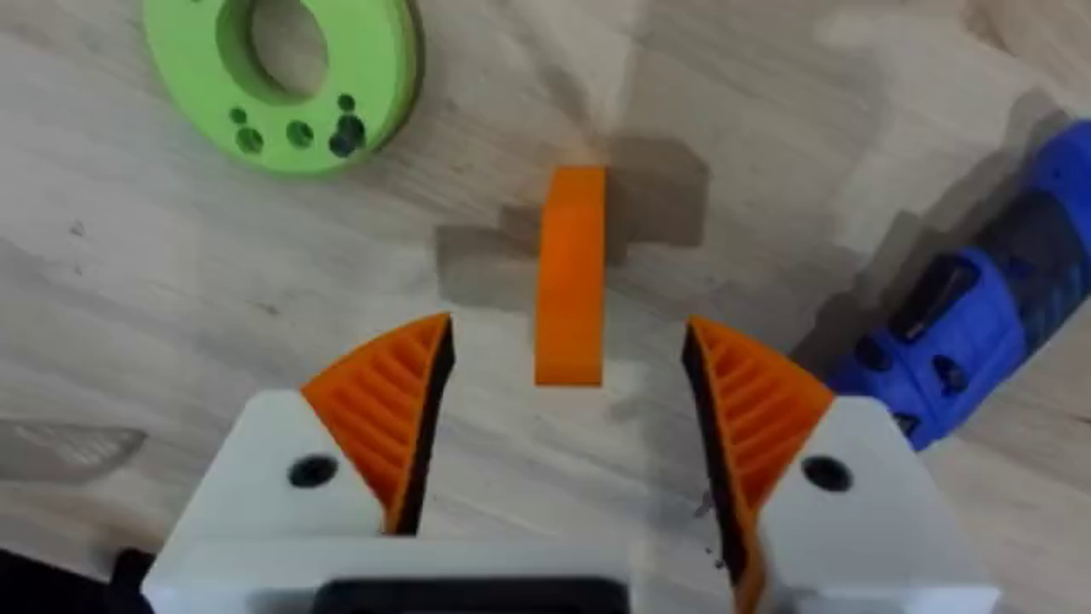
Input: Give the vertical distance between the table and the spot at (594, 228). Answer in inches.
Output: 2 inches.
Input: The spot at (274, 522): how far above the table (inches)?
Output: 7 inches.
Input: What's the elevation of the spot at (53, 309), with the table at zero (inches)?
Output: 0 inches.
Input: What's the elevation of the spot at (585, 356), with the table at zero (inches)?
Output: 3 inches.
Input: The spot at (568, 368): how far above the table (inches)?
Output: 4 inches.
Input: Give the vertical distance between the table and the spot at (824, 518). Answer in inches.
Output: 7 inches.
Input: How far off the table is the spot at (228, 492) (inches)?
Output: 7 inches.
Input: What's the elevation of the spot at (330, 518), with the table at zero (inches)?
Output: 7 inches.
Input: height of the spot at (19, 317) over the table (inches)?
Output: 0 inches.
